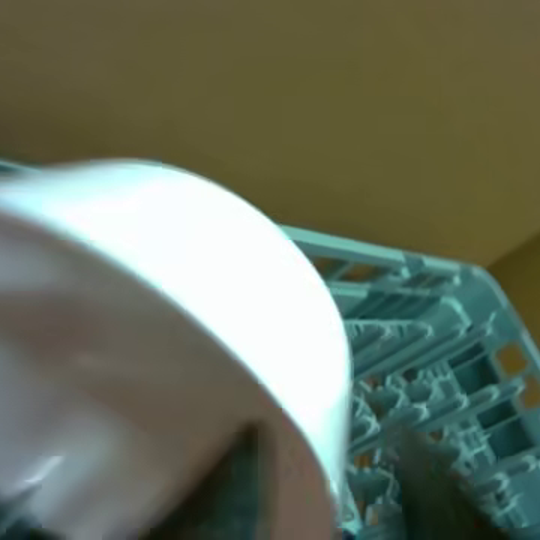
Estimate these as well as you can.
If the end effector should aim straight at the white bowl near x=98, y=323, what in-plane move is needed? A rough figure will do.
Left: 62 mm, then up: 2 mm
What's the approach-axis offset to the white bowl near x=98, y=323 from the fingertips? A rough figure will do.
42 mm
